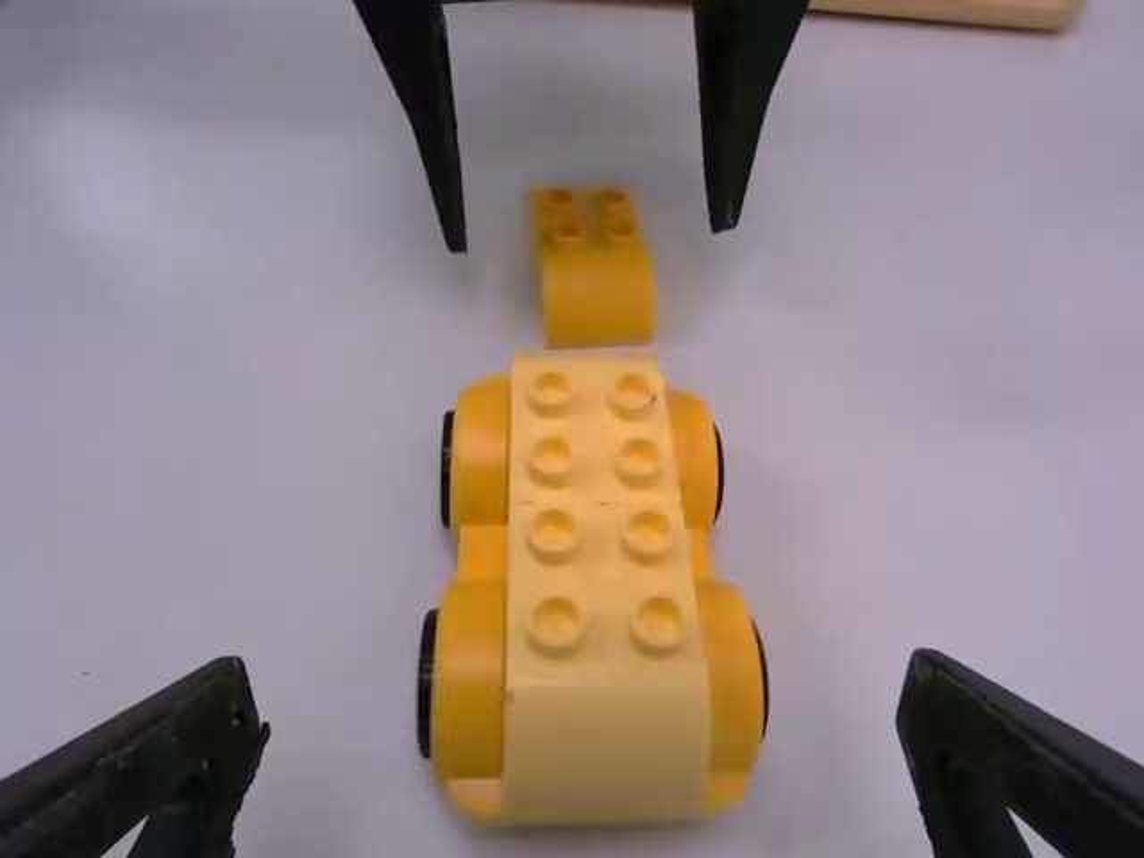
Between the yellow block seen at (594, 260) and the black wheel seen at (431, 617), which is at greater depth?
yellow block
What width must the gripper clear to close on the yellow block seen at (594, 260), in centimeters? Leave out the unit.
3.2
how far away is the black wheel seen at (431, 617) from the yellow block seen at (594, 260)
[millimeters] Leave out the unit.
113
